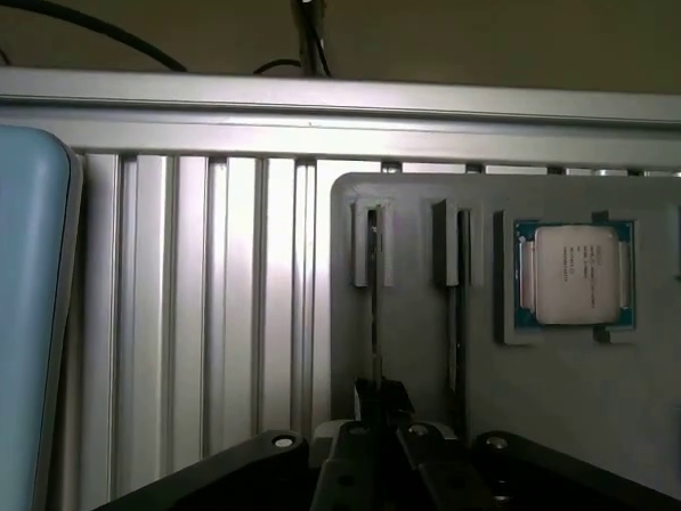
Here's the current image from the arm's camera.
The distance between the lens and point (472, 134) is 21.1 centimetres.
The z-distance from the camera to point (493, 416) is 19.8 centimetres.
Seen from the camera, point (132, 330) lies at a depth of 20.2 centimetres.
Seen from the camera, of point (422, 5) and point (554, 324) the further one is point (422, 5).
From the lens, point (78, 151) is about 20.3 centimetres away.
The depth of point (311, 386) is 20.5 centimetres.
